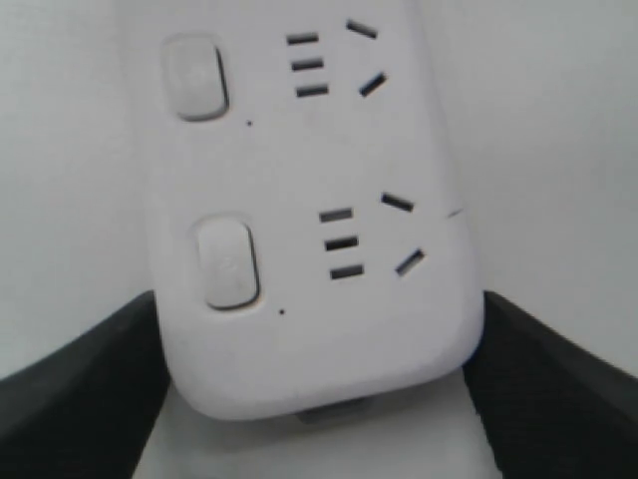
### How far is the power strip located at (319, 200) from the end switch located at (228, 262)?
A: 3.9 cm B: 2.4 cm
B

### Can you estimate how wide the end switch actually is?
1.1 cm.

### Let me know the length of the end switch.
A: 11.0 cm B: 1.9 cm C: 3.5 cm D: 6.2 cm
B

